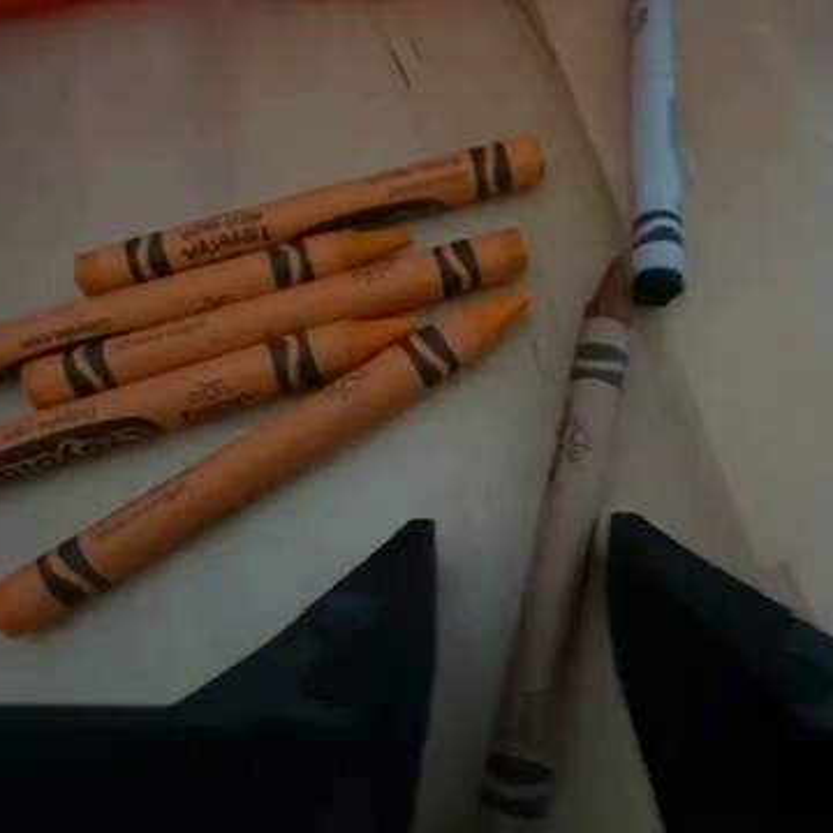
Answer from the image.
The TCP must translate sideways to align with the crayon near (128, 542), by 0.057 meters to the left.
